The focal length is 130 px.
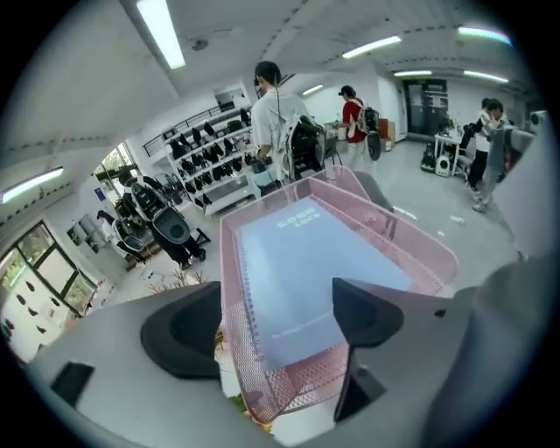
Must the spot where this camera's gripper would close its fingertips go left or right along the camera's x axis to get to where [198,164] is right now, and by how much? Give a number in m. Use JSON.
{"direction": "left", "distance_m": 1.562}

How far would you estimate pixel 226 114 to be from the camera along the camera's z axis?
2.06m

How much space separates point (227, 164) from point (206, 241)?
5.101 feet

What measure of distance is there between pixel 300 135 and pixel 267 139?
0.24 m

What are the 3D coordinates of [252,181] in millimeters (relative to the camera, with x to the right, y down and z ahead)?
(-454, -667, 2157)

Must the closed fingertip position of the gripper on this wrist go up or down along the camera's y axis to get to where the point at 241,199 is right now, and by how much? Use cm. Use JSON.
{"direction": "up", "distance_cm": 56.4}

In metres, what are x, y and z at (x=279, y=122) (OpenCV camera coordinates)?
(0.002, -0.673, 0.784)

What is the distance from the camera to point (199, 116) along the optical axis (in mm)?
5945

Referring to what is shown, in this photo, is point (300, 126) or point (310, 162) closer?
point (300, 126)

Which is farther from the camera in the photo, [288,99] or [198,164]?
[198,164]

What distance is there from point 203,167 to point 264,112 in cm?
211.0

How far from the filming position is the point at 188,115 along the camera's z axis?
544.1 cm

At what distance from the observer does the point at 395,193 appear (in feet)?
5.84

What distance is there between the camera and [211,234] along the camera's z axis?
243.2 cm

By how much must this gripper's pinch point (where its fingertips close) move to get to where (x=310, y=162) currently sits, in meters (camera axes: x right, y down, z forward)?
(0.231, -0.507, 0.847)

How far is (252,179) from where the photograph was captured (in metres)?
2.12

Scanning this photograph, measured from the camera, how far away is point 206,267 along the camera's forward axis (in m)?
1.83

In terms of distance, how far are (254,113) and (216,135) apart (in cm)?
208.3

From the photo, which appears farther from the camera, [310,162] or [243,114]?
[243,114]

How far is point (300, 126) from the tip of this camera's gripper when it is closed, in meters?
0.87

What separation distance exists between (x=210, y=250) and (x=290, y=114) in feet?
7.25

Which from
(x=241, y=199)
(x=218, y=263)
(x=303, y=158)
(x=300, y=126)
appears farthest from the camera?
(x=241, y=199)

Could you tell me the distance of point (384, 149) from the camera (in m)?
3.29

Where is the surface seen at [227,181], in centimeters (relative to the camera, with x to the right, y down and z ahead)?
(-106.0, -81.4, 256.7)

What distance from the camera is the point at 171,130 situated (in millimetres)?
1757

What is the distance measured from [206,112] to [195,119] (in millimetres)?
819

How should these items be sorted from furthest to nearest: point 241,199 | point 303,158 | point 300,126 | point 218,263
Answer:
point 241,199 > point 218,263 > point 303,158 > point 300,126
